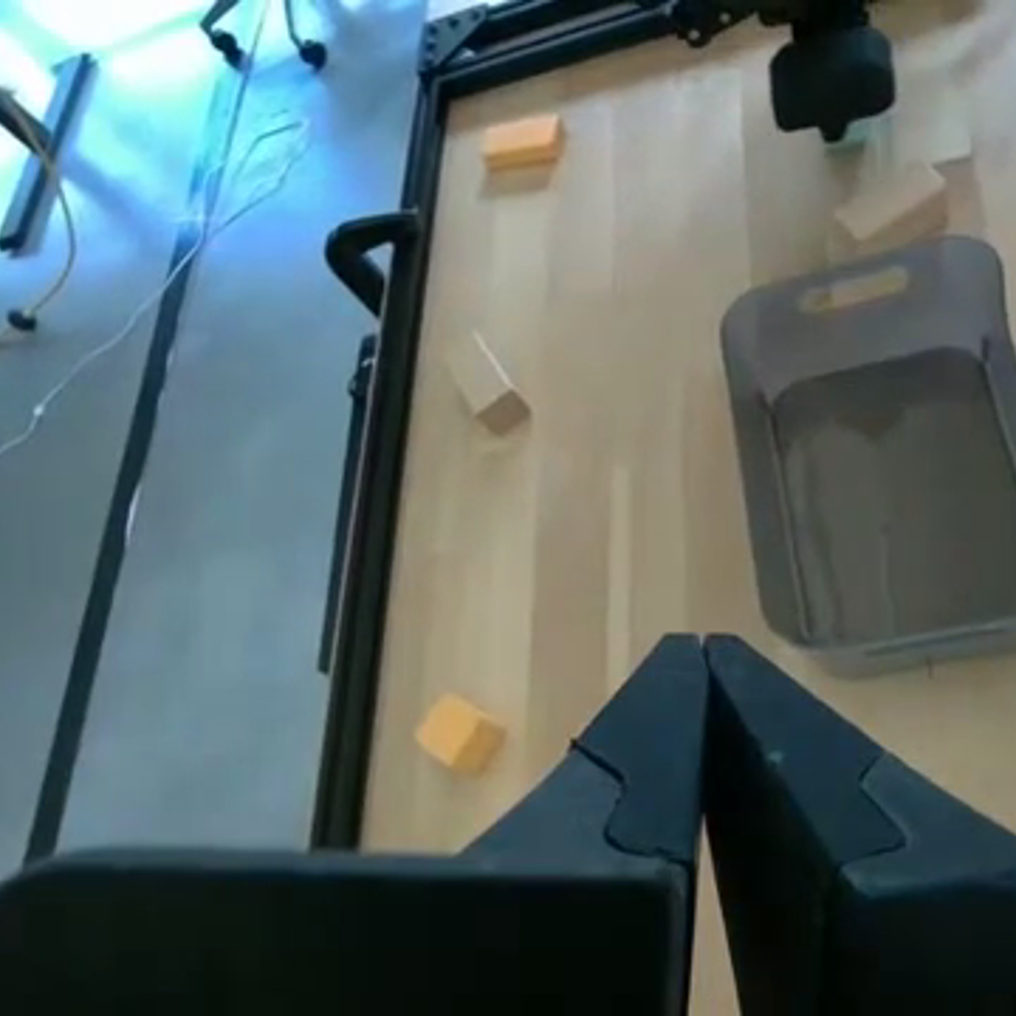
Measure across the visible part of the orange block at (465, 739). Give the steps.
Real span ≈ 4.3 cm
Edges: (429, 715), (493, 757)
Span in pixels = sqrt((493 - 429)^2 + (757 - 715)^2) = 77 px
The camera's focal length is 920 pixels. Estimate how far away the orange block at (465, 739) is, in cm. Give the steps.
Distance from the camera = focal length * real span / span in pixels = 920 * 4.3 / 77 = 51.4 cm
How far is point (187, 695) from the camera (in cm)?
173.1
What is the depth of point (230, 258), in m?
2.29
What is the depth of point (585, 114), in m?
0.70
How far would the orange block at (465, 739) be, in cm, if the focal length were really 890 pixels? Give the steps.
Distance from the camera = focal length * real span / span in pixels = 890 * 4.3 / 77 = 49.7 cm
